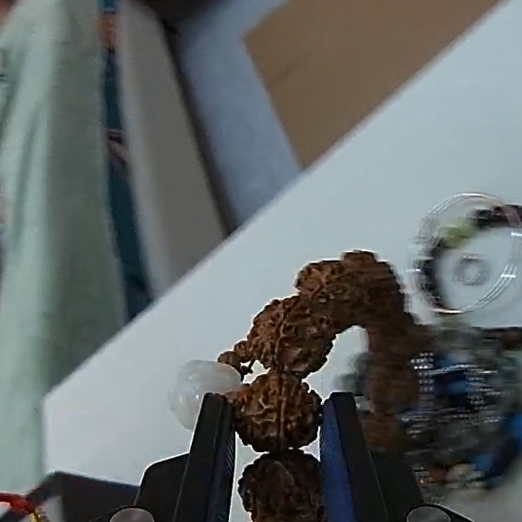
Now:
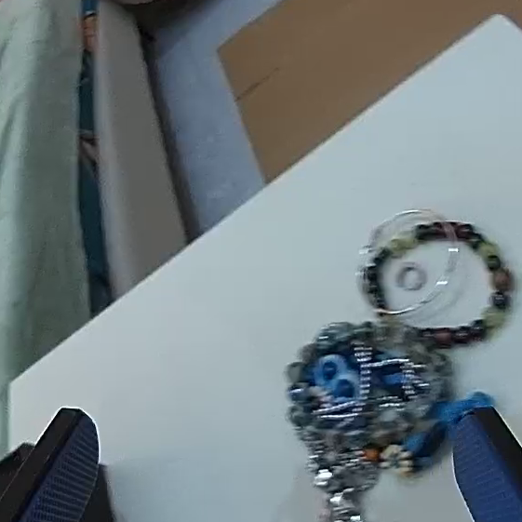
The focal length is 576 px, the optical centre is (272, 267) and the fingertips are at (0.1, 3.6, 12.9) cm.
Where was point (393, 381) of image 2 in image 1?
[457, 391]
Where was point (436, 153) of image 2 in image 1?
[489, 129]
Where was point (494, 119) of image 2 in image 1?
out of view
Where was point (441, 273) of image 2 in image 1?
[505, 264]
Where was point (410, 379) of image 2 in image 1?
[477, 387]
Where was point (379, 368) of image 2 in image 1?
[441, 376]
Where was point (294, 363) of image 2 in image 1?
[347, 374]
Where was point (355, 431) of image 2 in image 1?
[420, 449]
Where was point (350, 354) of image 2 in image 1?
[407, 362]
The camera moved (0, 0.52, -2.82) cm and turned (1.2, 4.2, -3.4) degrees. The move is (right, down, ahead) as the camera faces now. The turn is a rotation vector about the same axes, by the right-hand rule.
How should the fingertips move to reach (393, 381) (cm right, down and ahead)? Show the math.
In image 1: (457, 391)
Lens distortion: too large to triangulate
Depth: about 22.1 cm
Right of the camera: about 4.8 cm
Down from the camera: about 4.5 cm
From the fingertips = (right, down, depth) - fingertips = (4.8, 4.5, 22.1) - (0.1, 3.6, 12.9) = (4.7, 0.9, 9.2) cm
Would the fingertips close on that exact spot? no
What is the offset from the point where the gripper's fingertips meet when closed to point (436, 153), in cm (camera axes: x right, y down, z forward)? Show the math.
In image 1: (489, 129)
Lens distortion: too large to triangulate
Depth: about 26.3 cm
Right of the camera: about 7.9 cm
Down from the camera: about -5.5 cm
From the fingertips = (right, down, depth) - fingertips = (7.9, -5.5, 26.3) - (0.1, 3.6, 12.9) = (7.8, -9.1, 13.4) cm
Would the fingertips close on that exact spot? no
